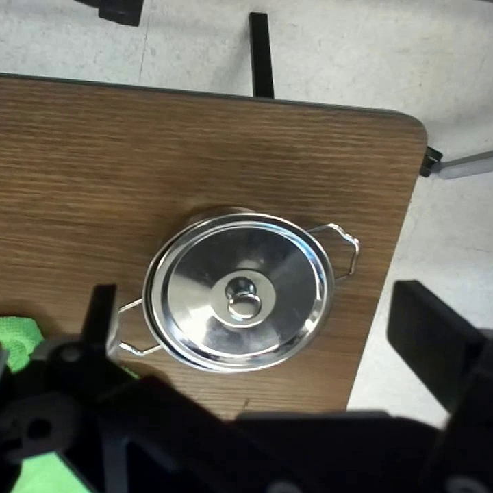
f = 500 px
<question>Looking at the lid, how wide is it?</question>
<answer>109mm</answer>
